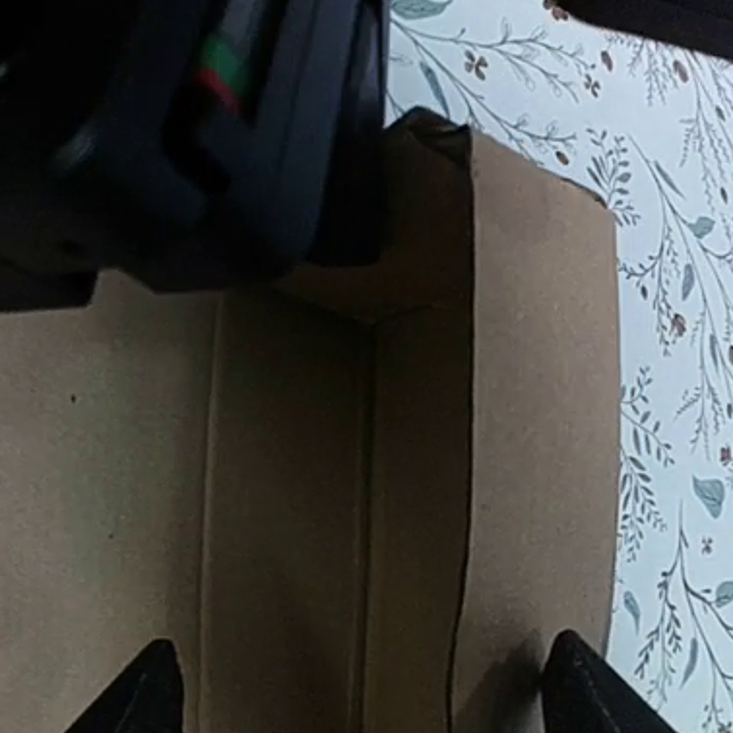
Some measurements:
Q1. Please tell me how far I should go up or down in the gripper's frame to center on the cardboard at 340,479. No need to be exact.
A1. Move the gripper 0.04 metres down.

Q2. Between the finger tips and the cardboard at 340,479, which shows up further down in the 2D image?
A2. The finger tips are further down in the 2D image.

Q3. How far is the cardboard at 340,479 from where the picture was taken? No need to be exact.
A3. 0.20 metres, roughly.

